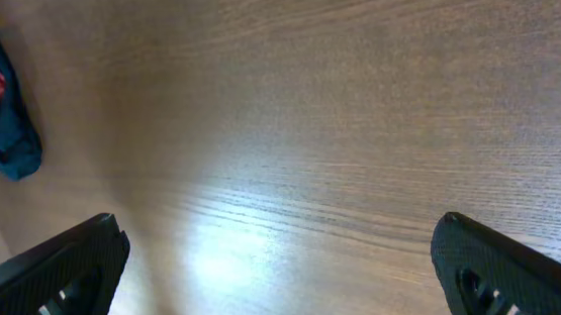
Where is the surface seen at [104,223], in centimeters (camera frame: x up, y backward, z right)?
(-1.7, -8.2, -4.4)

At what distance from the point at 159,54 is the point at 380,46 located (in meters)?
0.224

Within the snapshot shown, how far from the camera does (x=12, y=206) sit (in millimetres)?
749

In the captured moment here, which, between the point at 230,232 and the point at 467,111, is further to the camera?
the point at 230,232

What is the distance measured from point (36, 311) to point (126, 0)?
35.3 cm

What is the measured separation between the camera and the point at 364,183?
0.838 ft

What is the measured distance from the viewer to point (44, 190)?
61.4 centimetres

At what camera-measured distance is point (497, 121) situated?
0.195 m

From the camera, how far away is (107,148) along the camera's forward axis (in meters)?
0.444

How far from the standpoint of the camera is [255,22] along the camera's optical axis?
0.262 meters

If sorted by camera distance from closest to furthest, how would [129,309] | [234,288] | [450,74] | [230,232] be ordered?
[450,74]
[230,232]
[234,288]
[129,309]

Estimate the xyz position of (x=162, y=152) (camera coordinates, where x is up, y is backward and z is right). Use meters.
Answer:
(0.005, -0.381, -0.138)

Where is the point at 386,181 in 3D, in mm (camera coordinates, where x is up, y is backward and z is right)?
(-18, -245, 79)

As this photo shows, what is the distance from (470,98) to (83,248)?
0.694ft

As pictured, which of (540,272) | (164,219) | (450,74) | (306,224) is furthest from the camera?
(164,219)

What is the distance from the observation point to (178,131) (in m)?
0.353

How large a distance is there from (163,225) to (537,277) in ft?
1.394

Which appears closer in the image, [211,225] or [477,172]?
[477,172]

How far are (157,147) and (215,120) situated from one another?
0.349 feet

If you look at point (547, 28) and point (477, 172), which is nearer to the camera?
point (547, 28)

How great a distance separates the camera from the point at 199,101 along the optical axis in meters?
0.322

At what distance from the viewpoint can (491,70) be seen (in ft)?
0.619

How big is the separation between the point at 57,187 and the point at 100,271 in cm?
61.2
